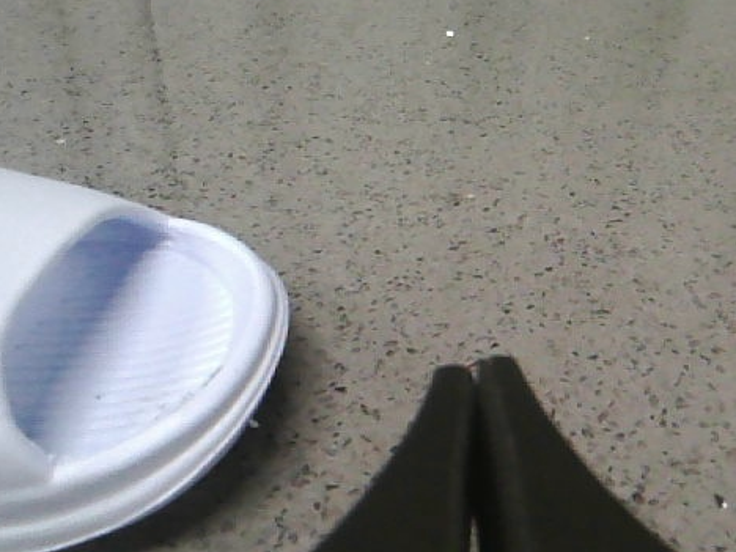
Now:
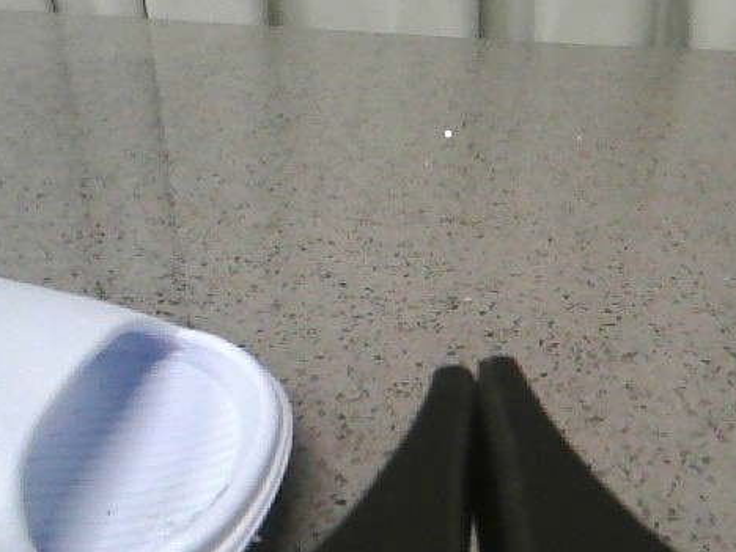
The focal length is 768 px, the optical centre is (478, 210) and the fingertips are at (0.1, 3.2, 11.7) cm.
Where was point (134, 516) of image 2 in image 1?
[123, 400]
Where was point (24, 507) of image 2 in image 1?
[6, 388]
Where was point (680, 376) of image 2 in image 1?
[690, 270]
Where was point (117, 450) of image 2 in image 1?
[106, 337]
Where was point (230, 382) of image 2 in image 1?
[224, 272]
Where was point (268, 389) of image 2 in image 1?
[264, 280]
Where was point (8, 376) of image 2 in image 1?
out of view
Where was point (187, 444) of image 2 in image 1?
[179, 331]
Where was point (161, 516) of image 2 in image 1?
[151, 399]
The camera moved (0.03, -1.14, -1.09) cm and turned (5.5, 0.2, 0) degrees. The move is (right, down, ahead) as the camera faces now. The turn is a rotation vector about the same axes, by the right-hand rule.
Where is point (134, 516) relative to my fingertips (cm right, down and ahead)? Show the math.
In image 1: (123, 400)
Lens distortion: small
Without the rotation = (123, 400) rotated by (-5.5, -0.2, 0) degrees = (109, 481)
Parallax in y = 481 - 516 = -35 px
Pixels from centre = 481 - 210 = 271 px
Depth = (focal length * move down - pixels from centre * move ahead) / parallax = (768 * (-1.14) - 271 * (-1.09)) / (-35) = (-875.52 - (-295.39)) / (-35) = -580.13 / (-35) = 16.6 cm
Right of the camera ≈ -7.3 cm
Down from the camera ≈ 6.5 cm
Offset = (right, down, depth) - fingertips = (-7.3, 6.5, 16.6) - (0.1, 3.2, 11.7) = (-7.4, 3.3, 4.9) cm
If I closed now, would that point be between the fingertips? no
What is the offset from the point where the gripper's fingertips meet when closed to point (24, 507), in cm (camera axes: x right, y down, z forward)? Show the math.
In image 1: (6, 388)
Lens distortion: small
Without the rotation = (6, 388) rotated by (-5.5, -0.2, 0) degrees = (-11, 468)
Parallax in y = 468 - 507 = -39 px
Pixels from centre = 468 - 210 = 258 px
Depth = (focal length * move down - pixels from centre * move ahead) / parallax = (768 * (-1.14) - 258 * (-1.09)) / (-39) = (-875.52 - (-281.22)) / (-39) = -594.3 / (-39) = 15.2 cm
Right of the camera ≈ -8.8 cm
Down from the camera ≈ 5.8 cm
Offset = (right, down, depth) - fingertips = (-8.8, 5.8, 15.2) - (0.1, 3.2, 11.7) = (-8.9, 2.6, 3.5) cm
If I closed now, would that point be between the fingertips? no
